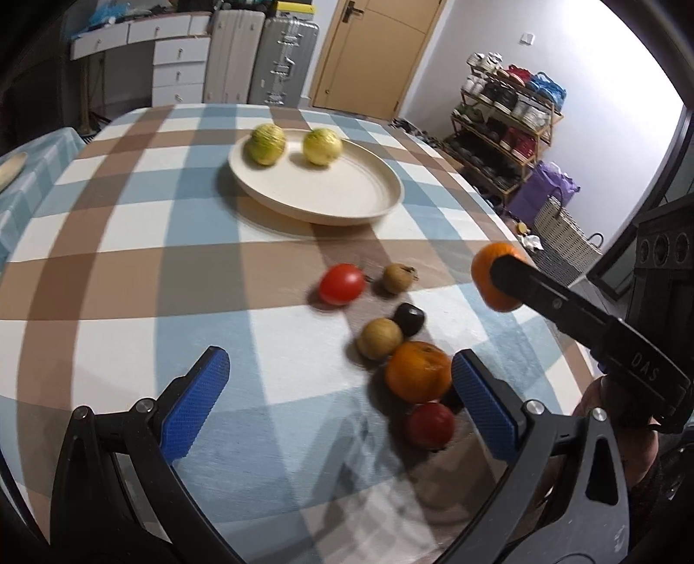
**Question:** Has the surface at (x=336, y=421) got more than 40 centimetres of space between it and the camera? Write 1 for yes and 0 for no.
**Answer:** 0

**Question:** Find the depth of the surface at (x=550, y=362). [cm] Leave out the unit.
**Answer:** 25.3

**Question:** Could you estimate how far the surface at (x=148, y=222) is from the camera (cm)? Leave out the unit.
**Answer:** 21.6

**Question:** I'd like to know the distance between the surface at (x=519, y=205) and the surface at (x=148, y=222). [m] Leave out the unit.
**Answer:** 1.811

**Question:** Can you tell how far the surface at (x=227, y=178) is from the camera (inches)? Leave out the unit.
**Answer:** 11.7

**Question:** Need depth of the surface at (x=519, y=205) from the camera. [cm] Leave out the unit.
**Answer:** 138.5

